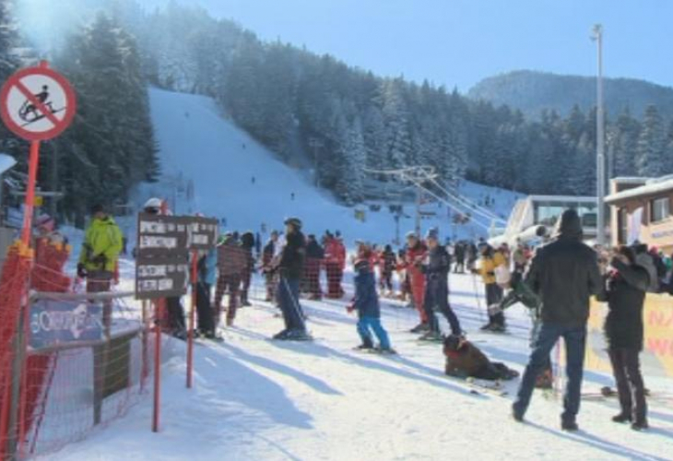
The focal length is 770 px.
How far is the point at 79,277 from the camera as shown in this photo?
10.2 m

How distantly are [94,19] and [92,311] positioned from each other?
171ft

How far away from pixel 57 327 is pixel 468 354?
4870mm

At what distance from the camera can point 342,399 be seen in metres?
7.36

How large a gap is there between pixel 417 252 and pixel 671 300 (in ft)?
22.1

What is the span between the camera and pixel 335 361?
9.50 meters

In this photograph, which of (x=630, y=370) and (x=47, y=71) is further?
(x=630, y=370)

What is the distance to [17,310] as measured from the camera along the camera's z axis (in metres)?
4.71

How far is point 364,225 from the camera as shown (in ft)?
233

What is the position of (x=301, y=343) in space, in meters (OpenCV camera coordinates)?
(-0.50, 1.63, 11.06)

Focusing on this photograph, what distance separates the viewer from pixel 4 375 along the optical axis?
483 cm

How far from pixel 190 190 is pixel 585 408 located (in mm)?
67514

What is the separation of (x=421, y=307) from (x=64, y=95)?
9212 millimetres

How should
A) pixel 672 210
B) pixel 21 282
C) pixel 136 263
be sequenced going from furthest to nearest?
pixel 672 210, pixel 136 263, pixel 21 282

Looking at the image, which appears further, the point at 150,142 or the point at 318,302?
the point at 150,142

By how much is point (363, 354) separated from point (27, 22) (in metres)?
46.6

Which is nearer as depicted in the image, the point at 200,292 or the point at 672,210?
the point at 200,292

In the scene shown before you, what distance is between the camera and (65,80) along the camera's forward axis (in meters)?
5.25

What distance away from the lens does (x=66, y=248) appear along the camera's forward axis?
1042 centimetres

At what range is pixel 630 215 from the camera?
31781 mm

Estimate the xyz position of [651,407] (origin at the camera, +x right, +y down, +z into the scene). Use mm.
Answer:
(3036, 1712, 7414)

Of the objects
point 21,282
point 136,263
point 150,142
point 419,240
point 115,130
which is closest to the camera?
point 21,282

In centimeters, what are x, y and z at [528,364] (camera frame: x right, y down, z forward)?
(160, 112, 641)
